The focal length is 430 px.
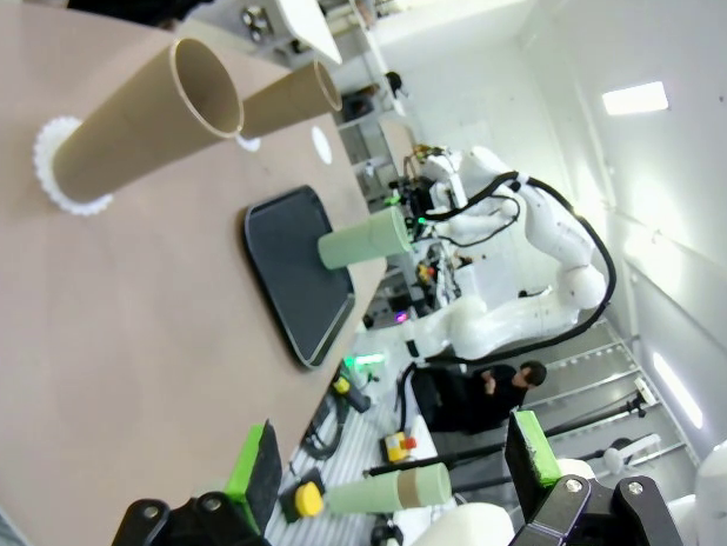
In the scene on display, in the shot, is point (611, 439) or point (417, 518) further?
point (611, 439)

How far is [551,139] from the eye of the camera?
473.6 cm

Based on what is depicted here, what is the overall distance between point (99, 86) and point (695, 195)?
312.2 cm

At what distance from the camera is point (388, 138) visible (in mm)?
2426

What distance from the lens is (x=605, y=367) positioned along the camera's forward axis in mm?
3916

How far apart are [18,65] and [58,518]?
37.4cm

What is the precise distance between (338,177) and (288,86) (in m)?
0.498

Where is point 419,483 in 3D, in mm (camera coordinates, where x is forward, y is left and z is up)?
(773, -111, -413)

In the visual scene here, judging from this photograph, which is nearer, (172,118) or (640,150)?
(172,118)

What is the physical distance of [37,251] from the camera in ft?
0.869

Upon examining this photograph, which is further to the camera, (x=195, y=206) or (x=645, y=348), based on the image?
(x=645, y=348)

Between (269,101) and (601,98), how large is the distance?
3550 mm

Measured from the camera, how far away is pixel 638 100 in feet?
8.043

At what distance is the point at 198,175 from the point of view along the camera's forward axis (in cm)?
50.9

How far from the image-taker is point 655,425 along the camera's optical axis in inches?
112.74

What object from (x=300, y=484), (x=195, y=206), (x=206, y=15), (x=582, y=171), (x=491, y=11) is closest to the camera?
(x=195, y=206)

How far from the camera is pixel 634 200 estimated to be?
3.127m

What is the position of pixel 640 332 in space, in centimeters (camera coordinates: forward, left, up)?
(358.1, -271.9, -57.4)

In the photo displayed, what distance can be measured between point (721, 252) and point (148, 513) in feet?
10.061

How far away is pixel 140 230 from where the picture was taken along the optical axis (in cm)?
38.8

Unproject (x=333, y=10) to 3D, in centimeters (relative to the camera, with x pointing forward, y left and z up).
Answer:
(333.7, 26.3, 234.7)

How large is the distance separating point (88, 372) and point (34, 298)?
0.073m

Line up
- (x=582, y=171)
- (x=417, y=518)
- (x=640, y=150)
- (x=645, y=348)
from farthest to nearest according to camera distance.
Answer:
(x=582, y=171) → (x=645, y=348) → (x=640, y=150) → (x=417, y=518)
